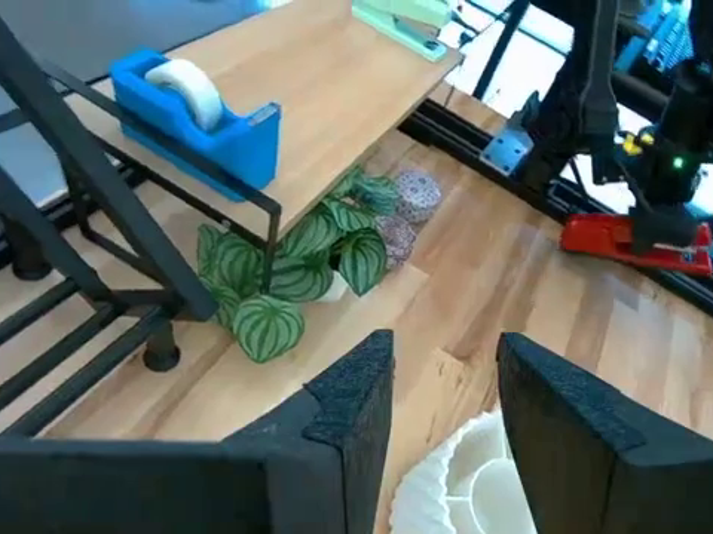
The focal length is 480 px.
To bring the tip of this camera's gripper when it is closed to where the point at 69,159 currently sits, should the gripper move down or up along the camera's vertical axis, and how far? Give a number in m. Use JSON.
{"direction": "up", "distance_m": 0.078}

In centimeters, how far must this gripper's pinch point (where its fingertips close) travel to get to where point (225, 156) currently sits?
26.2

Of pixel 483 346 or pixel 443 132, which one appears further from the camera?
pixel 443 132

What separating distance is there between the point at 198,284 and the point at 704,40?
0.509 metres

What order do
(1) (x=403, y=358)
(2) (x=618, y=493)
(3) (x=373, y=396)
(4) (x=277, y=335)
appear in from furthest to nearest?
1. (1) (x=403, y=358)
2. (4) (x=277, y=335)
3. (3) (x=373, y=396)
4. (2) (x=618, y=493)

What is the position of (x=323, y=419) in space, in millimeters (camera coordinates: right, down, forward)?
(-4, 21, 67)

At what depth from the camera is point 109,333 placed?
16.68 inches

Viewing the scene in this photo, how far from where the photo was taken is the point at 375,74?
1.679 feet

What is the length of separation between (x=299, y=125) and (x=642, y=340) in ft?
1.616

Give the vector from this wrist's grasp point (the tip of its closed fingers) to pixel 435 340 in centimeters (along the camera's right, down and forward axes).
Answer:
(6.5, 5.9, 40.3)

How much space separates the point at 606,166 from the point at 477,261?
187 millimetres

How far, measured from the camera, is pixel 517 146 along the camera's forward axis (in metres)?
0.734

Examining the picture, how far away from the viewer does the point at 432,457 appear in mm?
337

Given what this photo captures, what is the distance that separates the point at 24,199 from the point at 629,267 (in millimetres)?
700

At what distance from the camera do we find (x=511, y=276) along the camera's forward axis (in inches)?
23.44

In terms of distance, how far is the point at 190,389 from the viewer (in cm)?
42.4

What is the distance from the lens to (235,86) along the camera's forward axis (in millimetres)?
439

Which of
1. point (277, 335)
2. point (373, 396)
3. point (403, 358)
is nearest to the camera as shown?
point (373, 396)

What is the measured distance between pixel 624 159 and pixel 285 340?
431 mm

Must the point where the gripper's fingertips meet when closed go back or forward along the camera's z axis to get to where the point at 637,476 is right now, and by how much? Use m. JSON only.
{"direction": "back", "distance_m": 0.059}

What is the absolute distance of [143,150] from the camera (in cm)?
35.3

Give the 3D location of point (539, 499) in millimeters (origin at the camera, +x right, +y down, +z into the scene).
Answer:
(31, 39, 78)

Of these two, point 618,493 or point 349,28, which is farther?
point 349,28

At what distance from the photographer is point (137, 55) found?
0.343 meters

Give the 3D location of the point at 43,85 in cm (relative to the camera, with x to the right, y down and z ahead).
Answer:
(-15.3, -8.9, 25.1)

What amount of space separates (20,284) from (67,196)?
9.7 cm

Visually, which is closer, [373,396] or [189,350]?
[373,396]
